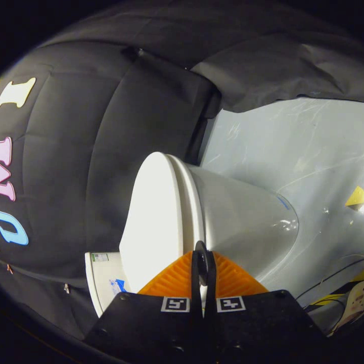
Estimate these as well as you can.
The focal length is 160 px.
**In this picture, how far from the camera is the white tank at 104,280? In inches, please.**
The camera is 16.3 in from the white tank at 104,280.

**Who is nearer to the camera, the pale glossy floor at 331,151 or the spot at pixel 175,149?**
That's the pale glossy floor at 331,151.

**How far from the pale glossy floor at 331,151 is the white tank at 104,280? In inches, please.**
I get 33.6 in.

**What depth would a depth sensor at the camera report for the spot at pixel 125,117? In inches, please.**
Somewhere near 27.9 in.

